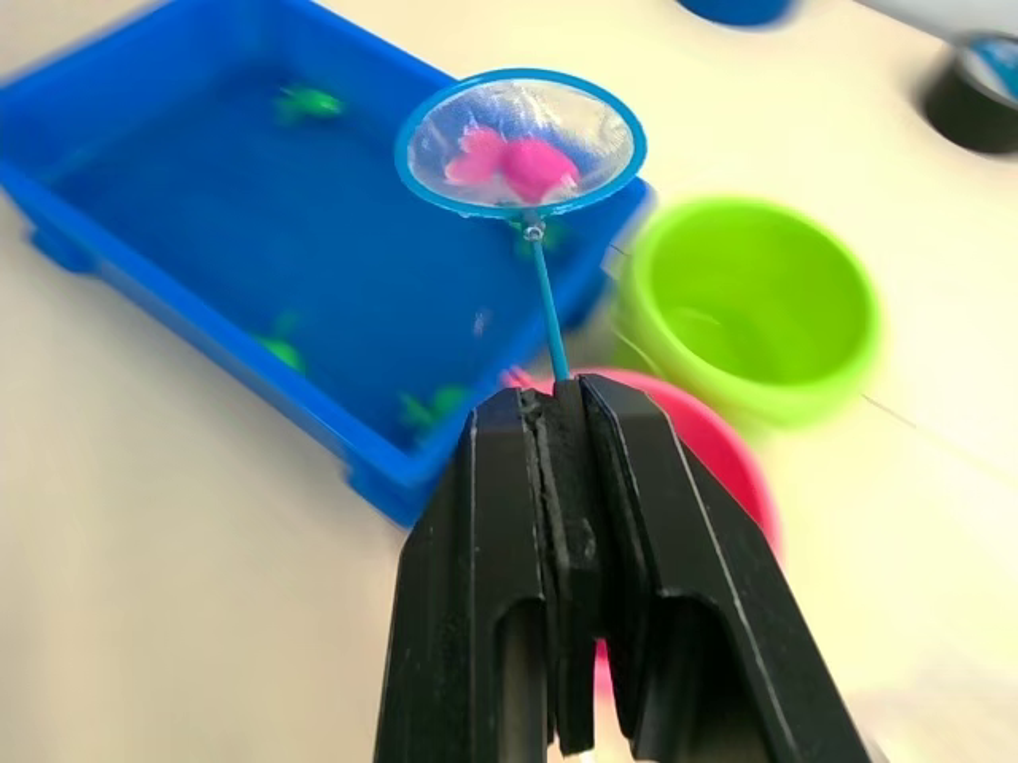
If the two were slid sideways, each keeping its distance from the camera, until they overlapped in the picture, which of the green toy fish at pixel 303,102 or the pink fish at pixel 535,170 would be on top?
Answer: The pink fish.
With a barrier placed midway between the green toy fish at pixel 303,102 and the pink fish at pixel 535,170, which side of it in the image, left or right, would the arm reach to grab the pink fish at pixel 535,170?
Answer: Right.
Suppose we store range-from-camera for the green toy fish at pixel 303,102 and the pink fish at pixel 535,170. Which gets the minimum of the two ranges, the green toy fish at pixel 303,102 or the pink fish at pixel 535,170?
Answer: The pink fish.
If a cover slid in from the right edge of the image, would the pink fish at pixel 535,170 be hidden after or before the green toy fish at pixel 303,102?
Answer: Before.
